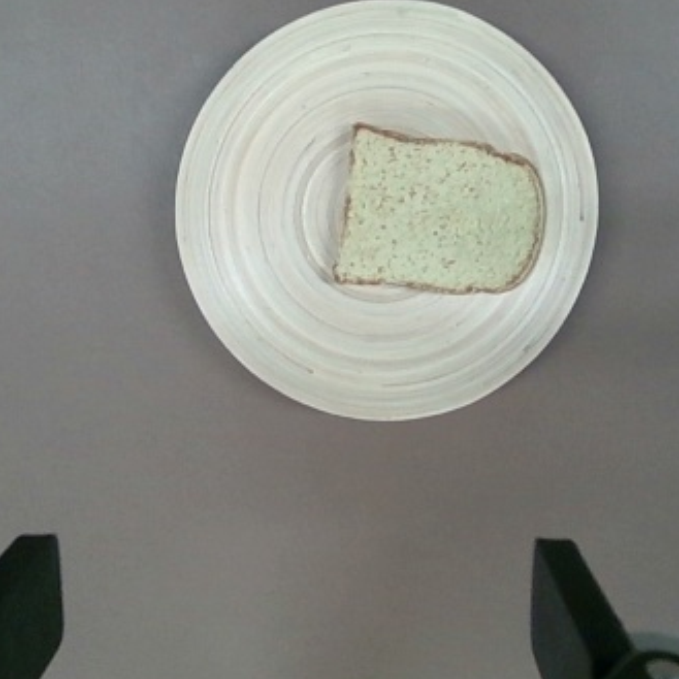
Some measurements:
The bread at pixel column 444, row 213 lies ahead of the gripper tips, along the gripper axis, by 422 millimeters.
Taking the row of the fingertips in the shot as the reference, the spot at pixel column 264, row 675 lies below it.
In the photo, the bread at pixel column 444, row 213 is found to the right of the gripper.
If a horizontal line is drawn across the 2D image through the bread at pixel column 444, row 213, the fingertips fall below it.
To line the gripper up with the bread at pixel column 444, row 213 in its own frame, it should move 80 millimeters to the right and 76 millimeters up.
